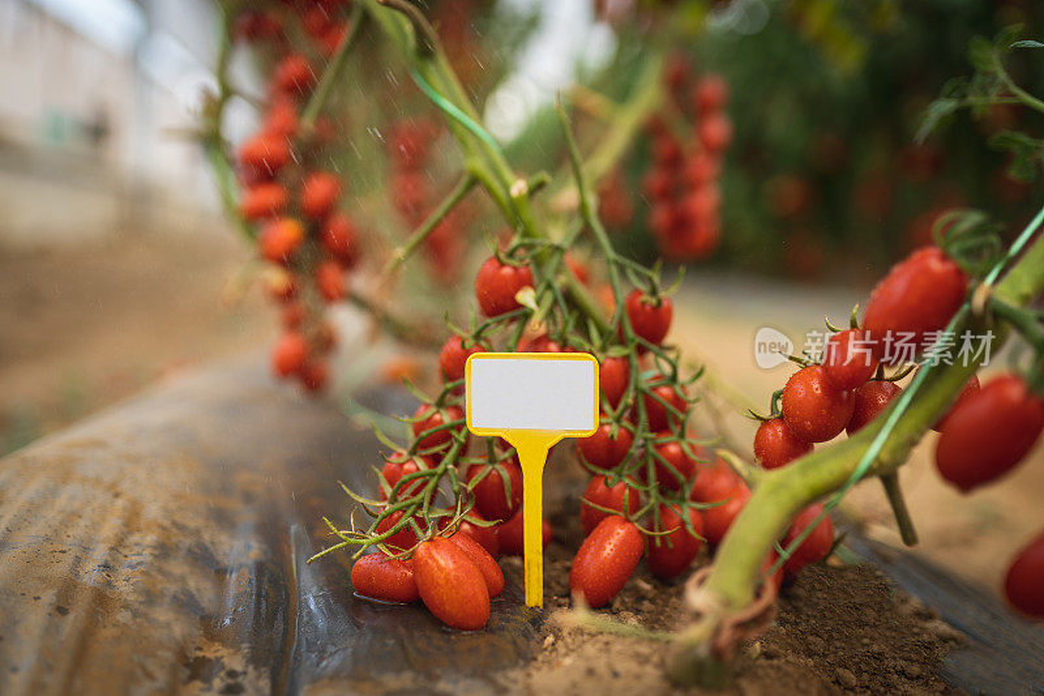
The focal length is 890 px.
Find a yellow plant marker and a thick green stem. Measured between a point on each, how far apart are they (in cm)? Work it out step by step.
Yellow plant marker: pixel (533, 423), depth ≈ 41.7 cm
Thick green stem: pixel (899, 508), depth ≈ 36.2 cm
Offset in the image plane ≈ 15.1 cm
Depth offset = 41.7 - 36.2 = 5.5 cm
Total distance = √(offset in the image plane² + depth offset²) = √(15.1² + 5.5²) = 16.1 cm
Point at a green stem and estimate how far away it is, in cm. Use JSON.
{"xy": [431, 222], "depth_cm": 50.5}
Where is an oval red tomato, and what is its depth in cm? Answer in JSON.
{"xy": [915, 298], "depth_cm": 35.9}
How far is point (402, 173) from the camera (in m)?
1.20
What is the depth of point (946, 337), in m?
0.36
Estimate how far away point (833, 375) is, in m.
0.40
